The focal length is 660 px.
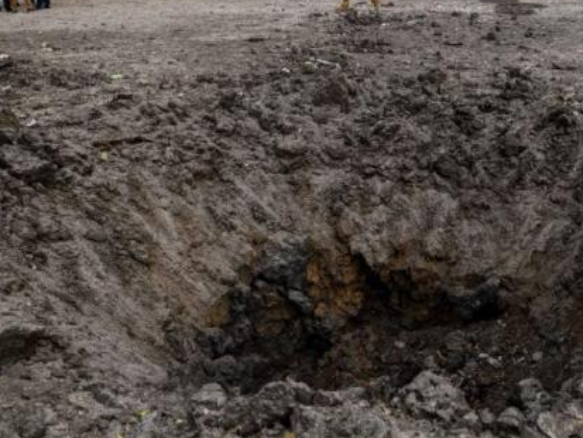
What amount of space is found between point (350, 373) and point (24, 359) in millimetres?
2660

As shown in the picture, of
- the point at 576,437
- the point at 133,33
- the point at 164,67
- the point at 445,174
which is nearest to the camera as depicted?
the point at 576,437

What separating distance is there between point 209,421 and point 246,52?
6.99 m

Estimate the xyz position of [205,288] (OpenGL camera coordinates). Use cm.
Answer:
(-72, -58, -564)

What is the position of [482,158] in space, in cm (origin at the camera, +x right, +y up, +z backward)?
(190, 60, -641)

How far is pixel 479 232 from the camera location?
6.07 m

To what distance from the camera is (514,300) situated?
561 centimetres

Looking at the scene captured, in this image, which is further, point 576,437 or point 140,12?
point 140,12

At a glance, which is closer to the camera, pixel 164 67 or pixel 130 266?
pixel 130 266

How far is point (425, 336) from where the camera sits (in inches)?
229

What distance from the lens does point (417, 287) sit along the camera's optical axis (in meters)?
6.23

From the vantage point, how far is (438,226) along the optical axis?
20.2 feet

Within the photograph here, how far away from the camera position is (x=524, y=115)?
6762mm

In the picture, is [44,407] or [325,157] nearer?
[44,407]

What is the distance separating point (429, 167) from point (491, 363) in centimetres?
218

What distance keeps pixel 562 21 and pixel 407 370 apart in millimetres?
8630

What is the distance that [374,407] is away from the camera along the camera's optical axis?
11.1 ft

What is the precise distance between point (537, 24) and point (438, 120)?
5540 millimetres

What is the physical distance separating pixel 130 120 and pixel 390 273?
300 centimetres

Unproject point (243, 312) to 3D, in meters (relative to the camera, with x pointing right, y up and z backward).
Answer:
(-0.41, -0.81, -5.80)

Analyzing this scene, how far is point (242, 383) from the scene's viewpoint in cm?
501

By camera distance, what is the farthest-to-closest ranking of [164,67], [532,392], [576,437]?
1. [164,67]
2. [532,392]
3. [576,437]

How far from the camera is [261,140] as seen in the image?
6682mm
